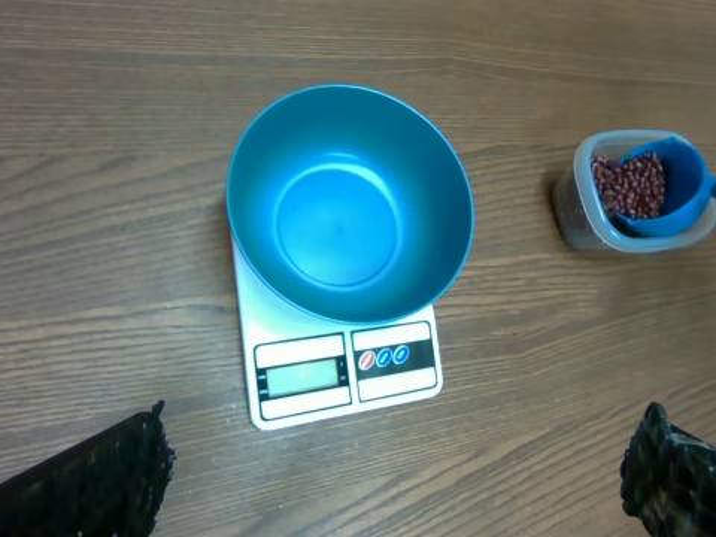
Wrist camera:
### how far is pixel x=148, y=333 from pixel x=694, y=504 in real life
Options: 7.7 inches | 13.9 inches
13.9 inches

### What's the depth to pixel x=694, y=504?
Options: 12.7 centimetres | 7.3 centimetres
7.3 centimetres

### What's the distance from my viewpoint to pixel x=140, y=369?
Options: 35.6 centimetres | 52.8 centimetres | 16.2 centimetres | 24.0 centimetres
35.6 centimetres

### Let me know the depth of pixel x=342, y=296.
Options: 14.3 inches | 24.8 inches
14.3 inches

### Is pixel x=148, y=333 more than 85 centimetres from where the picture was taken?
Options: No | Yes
No

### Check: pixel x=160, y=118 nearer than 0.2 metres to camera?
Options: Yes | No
No

